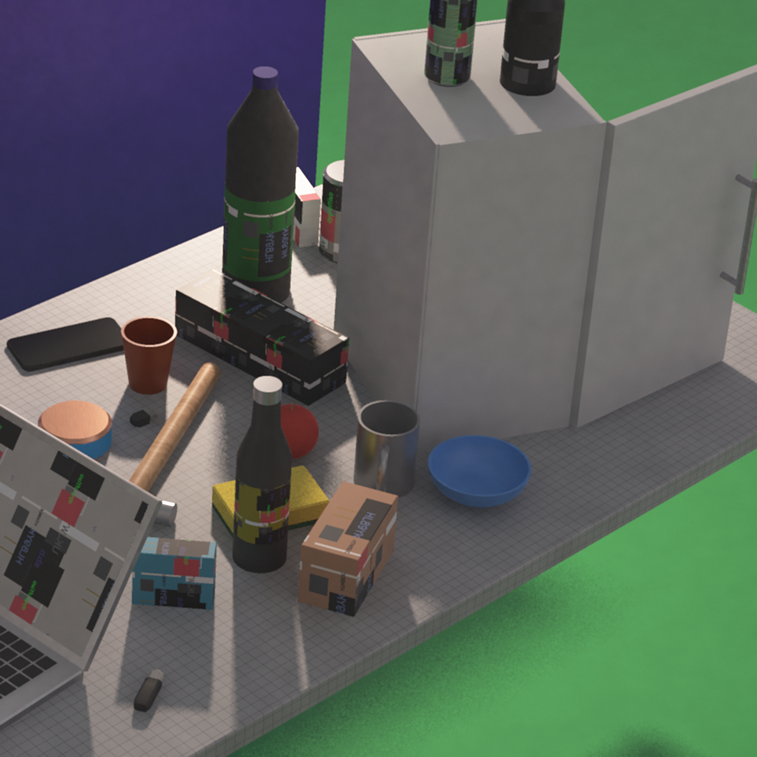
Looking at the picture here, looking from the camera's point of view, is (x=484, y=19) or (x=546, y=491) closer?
(x=546, y=491)

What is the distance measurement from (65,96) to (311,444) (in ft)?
2.44

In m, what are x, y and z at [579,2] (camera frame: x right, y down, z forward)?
(0.454, -0.849, 6.077)

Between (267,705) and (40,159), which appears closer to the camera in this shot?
(267,705)

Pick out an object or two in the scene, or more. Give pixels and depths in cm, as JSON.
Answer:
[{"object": "box", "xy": [347, 549], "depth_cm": 286.6}, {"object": "cup", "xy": [148, 353], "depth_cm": 317.4}]

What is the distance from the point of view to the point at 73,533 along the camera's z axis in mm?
2806

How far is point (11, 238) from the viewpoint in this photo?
3.64m

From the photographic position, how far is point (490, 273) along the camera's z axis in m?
3.04

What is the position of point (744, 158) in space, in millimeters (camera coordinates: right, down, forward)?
(432, -260, 3178)

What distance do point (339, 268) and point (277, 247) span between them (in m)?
0.11

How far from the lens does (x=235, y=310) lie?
326.0 cm

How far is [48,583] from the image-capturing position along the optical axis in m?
2.81

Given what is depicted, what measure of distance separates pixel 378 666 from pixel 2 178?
3.401ft

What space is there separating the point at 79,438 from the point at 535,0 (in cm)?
71.6

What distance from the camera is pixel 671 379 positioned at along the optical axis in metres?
3.30

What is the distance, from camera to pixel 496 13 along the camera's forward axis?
6.01 m

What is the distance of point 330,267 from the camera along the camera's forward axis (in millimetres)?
3482

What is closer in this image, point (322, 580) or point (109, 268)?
point (322, 580)
